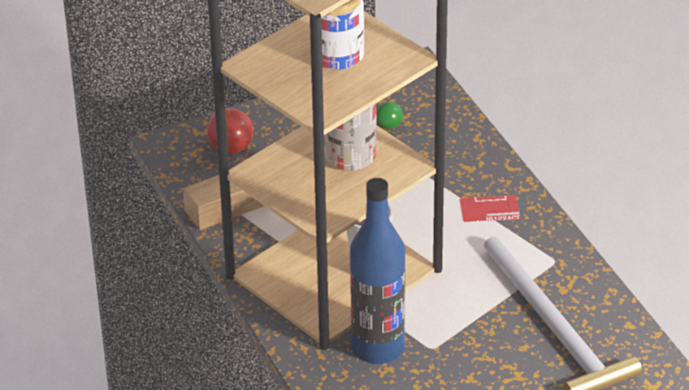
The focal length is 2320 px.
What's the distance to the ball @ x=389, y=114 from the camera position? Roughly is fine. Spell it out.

Three hundred sixty-two centimetres.

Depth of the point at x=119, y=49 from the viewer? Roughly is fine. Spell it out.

Three hundred eighty-two centimetres.

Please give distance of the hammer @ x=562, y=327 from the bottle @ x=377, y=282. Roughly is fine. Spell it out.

Thirty centimetres.

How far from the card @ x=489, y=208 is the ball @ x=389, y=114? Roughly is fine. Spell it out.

Twenty-four centimetres.

